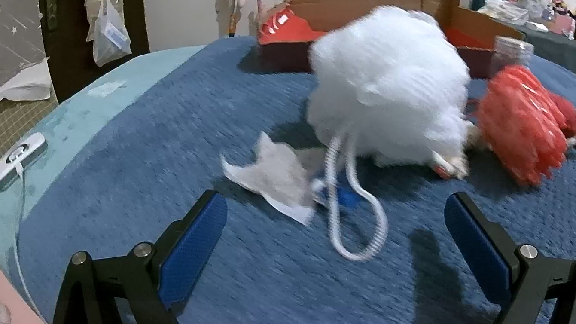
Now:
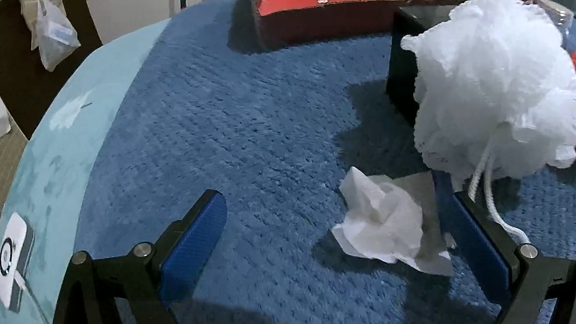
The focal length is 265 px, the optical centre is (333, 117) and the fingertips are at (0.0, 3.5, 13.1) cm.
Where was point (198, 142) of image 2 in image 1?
[186, 114]
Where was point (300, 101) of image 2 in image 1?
[264, 103]
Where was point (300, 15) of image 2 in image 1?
[289, 47]
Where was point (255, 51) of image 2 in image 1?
[254, 72]
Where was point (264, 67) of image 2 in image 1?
[254, 82]
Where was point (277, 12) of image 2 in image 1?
[272, 43]
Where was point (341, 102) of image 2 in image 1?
[292, 107]
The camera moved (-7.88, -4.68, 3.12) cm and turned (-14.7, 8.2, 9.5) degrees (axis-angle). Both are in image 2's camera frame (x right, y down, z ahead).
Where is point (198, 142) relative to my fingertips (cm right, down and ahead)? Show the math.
In image 1: (186, 114)
Lens distortion: too large to triangulate
Depth by eye ≈ 16.0 cm
Right of the camera ≈ -9.0 cm
Down from the camera ≈ 1.7 cm
Offset = (right, down, depth) − fingertips = (-9.0, 1.7, 16.0) − (0.0, 3.5, 13.1) = (-9.0, -1.8, 2.9) cm
Is that point where the fingertips would close? no
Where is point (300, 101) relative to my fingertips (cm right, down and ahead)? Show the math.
In image 1: (264, 103)
Lens distortion: small
Corrected for the turn = (264, 103) rotated by (14.7, -8.2, -9.5) degrees = (210, 46)
Disparity in x = 210 − 300 = -90 px
Pixels from centre = 210 − 333 = -123 px
Depth = (focal length × move right − pixels from centre × move ahead) ÷ disparity = (265 × (-7.88) − (-123) × 3.12) ÷ (-90) = (-2088.2 − (-383.76)) ÷ (-90) = -1704.44 ÷ (-90) = 18.9 cm
Right of the camera = (x − centre x) × depth ÷ focal length = (300 − 333) × 18.9 ÷ 265 = -2.4 cm
Down from the camera = (y − centre y) × depth ÷ focal length = (101 − 117) × 18.9 ÷ 265 = -1.1 cm
Offset = (right, down, depth) − fingertips = (-2.4, -1.1, 18.9) − (0.0, 3.5, 13.1) = (-2.4, -4.6, 5.8) cm
Is that point where the fingertips would close? no
